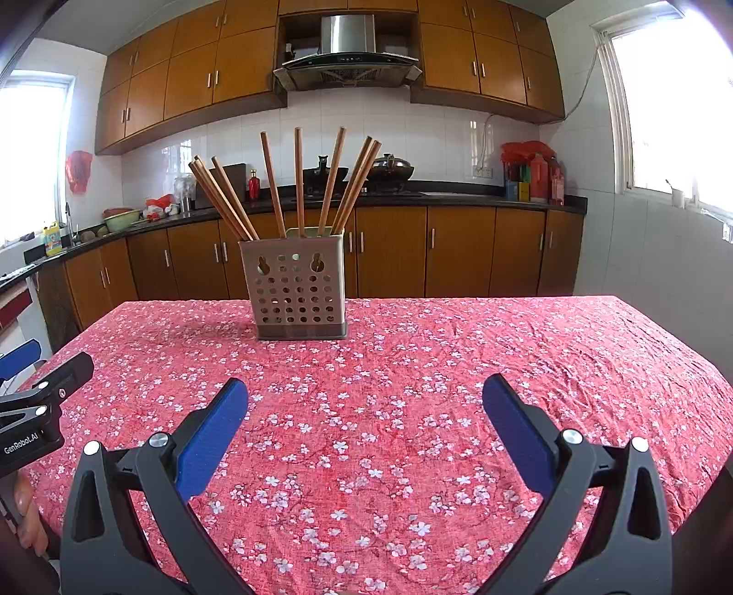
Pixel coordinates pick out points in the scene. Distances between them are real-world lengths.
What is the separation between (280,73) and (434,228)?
4.389 ft

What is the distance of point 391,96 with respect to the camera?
65.87 inches

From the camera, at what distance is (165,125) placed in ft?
4.42

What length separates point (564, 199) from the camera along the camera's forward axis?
1.61 m

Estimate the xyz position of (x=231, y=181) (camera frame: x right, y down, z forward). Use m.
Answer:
(-0.980, -0.844, 1.766)

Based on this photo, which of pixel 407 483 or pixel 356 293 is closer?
pixel 407 483

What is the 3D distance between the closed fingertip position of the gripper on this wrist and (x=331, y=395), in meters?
0.17

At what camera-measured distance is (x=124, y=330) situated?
15.41 inches

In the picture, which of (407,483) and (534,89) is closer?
(407,483)

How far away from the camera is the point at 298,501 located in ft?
0.54

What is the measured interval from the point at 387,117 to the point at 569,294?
1.85 m

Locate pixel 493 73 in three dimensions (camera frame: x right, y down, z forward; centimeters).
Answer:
(85.0, -149.8, 129.2)

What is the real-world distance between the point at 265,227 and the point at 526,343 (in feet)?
4.55

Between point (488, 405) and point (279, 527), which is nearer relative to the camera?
point (488, 405)

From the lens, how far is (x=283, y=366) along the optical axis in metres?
0.33

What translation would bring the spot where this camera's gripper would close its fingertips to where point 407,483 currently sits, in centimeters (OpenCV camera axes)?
(3.1, 10.6, 5.2)

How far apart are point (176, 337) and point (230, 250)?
1.21 metres

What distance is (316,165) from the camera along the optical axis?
183.6 centimetres

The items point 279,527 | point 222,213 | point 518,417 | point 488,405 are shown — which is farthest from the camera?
point 222,213

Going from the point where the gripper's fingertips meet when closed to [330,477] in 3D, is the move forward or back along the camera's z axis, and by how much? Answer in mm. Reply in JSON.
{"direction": "forward", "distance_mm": 59}

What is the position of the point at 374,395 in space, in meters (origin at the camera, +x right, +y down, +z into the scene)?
(0.009, 0.101, 0.281)

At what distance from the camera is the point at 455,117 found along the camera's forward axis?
1.74 m

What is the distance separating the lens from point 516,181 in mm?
1795

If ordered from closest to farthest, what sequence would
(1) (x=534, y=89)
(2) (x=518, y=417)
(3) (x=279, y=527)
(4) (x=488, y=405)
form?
(2) (x=518, y=417) < (4) (x=488, y=405) < (3) (x=279, y=527) < (1) (x=534, y=89)

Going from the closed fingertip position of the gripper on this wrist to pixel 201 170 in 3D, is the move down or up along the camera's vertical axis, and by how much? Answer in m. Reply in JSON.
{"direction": "up", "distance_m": 0.181}

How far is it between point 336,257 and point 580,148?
82.97 inches

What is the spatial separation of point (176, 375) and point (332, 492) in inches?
9.92
